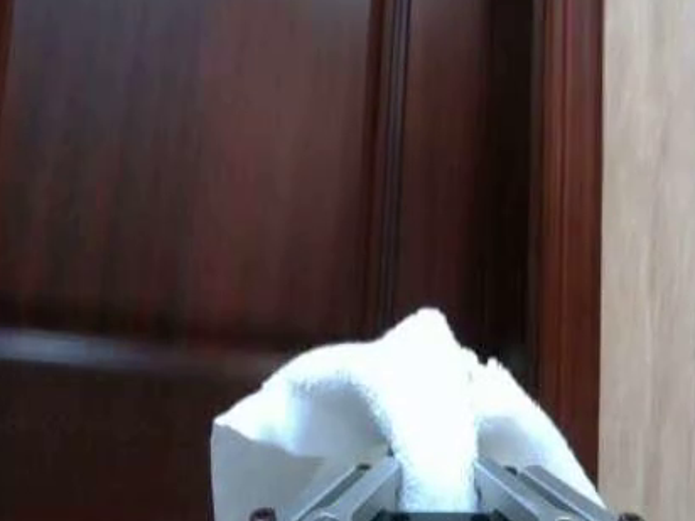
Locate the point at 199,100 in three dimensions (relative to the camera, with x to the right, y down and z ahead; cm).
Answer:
(-15.4, -12.6, 59.7)

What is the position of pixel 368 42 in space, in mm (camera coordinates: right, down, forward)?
(25, -188, 636)

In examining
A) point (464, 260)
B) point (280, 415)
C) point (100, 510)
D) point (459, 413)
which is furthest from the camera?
point (464, 260)

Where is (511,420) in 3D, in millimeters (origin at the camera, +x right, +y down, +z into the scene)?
(68, 50, 222)

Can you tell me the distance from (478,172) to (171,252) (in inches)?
13.64

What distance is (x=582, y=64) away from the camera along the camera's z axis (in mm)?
561

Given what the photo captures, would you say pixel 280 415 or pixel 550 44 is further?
pixel 550 44

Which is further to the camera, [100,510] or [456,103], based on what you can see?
[456,103]

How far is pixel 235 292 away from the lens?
1.925 feet

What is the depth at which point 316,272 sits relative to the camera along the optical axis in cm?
60.5

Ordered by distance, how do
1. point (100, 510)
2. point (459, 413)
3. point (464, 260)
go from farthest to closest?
1. point (464, 260)
2. point (100, 510)
3. point (459, 413)

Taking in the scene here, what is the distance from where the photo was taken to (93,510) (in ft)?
1.782

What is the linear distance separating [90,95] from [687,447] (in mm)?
689

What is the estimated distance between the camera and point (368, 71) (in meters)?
0.634

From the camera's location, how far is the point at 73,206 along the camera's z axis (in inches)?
22.25

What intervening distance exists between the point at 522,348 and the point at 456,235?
0.128 metres

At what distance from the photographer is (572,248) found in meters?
0.540

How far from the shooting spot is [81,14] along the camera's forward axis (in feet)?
1.908

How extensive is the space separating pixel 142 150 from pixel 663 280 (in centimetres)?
56.8

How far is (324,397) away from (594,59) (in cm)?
48.2

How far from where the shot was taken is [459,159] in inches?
25.24

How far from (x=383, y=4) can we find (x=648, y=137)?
0.324m
